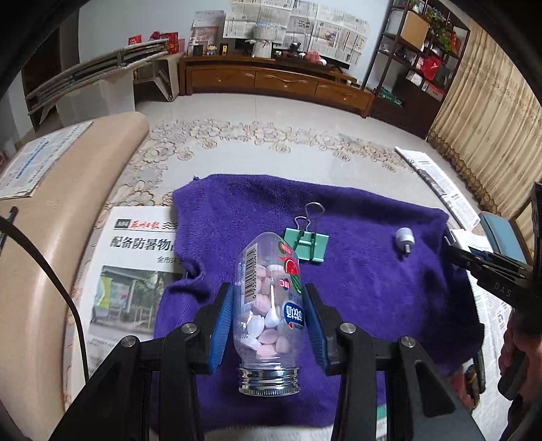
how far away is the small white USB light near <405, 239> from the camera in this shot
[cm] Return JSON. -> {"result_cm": 20.1}
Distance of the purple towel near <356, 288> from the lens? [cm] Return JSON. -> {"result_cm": 17.9}
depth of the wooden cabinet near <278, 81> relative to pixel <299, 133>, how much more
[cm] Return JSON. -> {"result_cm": 108.1}
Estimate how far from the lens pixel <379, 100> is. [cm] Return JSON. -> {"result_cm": 157.1}
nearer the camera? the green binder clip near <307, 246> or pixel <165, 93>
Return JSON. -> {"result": "green binder clip near <307, 246>"}
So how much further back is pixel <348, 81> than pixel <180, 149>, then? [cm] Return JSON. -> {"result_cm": 123.1}
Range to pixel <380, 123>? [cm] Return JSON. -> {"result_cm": 174.3}
